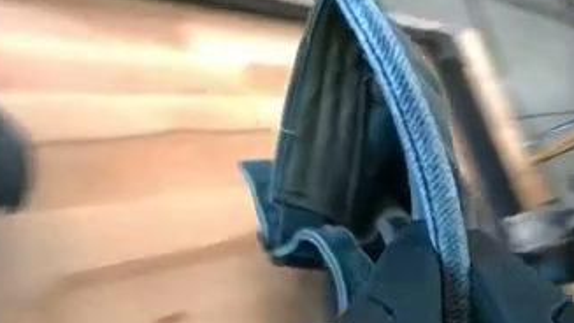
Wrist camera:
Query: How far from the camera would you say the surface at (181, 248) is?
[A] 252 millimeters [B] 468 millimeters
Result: [B]
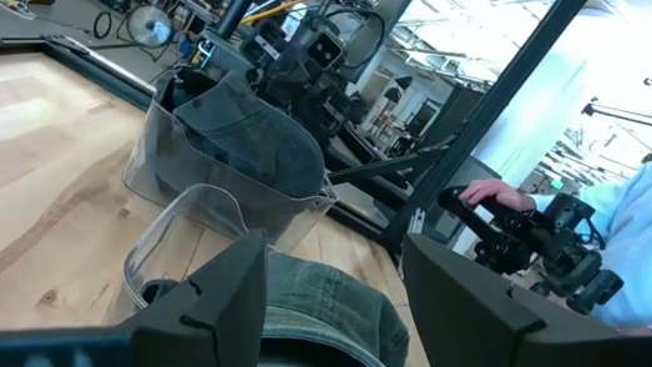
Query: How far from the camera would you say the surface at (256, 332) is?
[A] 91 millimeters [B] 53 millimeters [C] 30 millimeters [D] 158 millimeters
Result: [A]
